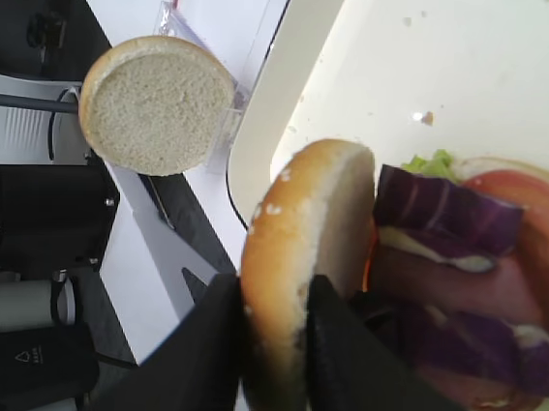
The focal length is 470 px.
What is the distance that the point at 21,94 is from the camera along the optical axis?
157.5 centimetres

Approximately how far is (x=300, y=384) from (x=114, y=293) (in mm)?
381

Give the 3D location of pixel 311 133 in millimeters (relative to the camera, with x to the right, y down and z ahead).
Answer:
(19, -37, 245)

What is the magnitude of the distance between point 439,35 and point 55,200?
1.081ft

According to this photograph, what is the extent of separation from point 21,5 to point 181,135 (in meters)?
3.37

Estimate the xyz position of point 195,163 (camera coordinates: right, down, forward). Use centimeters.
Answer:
(-5.1, -2.7, 30.5)

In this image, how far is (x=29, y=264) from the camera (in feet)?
1.38

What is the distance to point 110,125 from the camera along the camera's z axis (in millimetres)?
271

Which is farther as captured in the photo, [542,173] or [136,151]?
[136,151]

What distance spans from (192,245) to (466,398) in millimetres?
324

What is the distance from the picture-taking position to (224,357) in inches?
3.74

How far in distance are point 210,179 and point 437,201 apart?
0.21 metres

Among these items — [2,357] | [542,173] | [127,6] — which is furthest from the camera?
[2,357]

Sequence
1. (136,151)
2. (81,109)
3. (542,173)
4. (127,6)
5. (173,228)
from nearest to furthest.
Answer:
(542,173)
(81,109)
(136,151)
(173,228)
(127,6)

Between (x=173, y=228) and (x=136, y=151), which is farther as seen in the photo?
(x=173, y=228)

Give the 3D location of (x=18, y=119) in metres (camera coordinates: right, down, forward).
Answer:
(-0.936, -0.317, 1.729)

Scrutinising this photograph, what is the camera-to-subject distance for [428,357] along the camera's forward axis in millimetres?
145

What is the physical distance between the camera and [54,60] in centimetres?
322.7

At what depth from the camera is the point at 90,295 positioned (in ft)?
8.98

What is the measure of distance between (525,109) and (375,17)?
8.2 centimetres

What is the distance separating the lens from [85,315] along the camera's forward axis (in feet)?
9.28

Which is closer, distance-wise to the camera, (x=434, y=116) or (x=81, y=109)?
(x=434, y=116)

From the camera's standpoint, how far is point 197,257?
1.423ft
